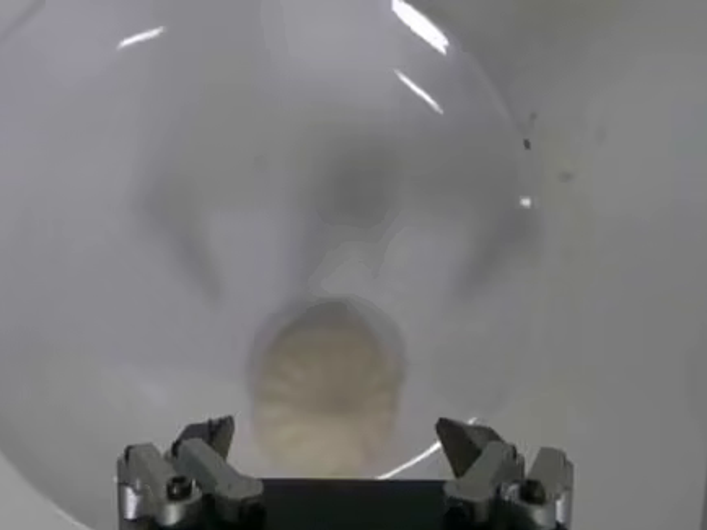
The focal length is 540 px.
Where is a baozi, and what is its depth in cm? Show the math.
Position in the image: (326, 390)
Opposite edges: (268, 454), (380, 342)
Apparent size = √((380 − 268)² + (454 − 342)²) = 158 px
Physical size ≈ 8.9 cm
Depth = focal length × physical size ÷ apparent size = 540 × 8.9 ÷ 158 = 30.4 cm
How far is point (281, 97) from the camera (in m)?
0.29
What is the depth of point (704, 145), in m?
0.33
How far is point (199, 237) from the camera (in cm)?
29.0
